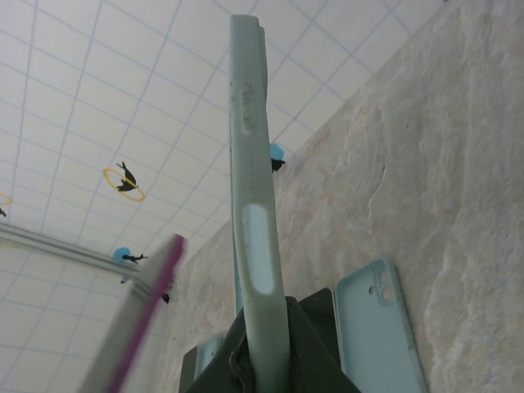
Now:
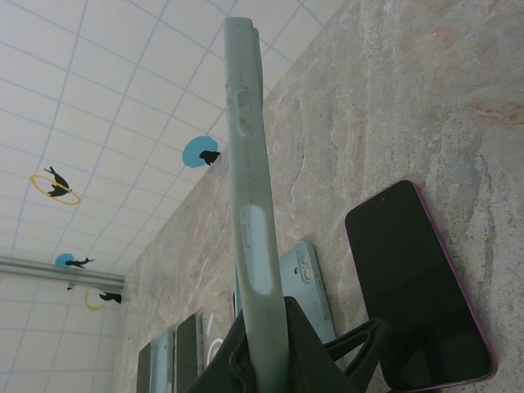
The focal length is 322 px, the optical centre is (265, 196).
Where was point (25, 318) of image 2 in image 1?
[82, 305]
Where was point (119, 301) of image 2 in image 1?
[166, 301]
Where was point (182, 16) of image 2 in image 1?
[266, 21]
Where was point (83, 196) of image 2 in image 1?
[147, 194]
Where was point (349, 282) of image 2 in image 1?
[440, 309]
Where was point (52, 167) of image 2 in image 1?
[124, 163]
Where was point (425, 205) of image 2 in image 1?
out of view
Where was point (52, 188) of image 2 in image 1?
[121, 183]
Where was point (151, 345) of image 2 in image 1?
[197, 349]
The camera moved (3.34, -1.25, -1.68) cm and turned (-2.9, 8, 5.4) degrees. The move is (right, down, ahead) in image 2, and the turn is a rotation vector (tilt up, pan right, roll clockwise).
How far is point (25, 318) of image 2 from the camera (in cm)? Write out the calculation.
Same point in image 1: (82, 305)
Lens distortion: small
With the camera's turn undone = (82, 305) rotated by (2.9, -8, -5.4) degrees = (33, 316)
Parallax in x = 33 − 25 = 8 px, too small to triangulate
Depth by eye ≈ 79.1 cm
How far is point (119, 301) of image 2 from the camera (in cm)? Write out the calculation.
Same point in image 1: (166, 301)
Lens distortion: small
With the camera's turn undone = (166, 301) rotated by (2.9, -8, -5.4) degrees = (127, 299)
Parallax in x = 127 − 119 = 8 px, too small to triangulate
Depth by eye ≈ 95.2 cm
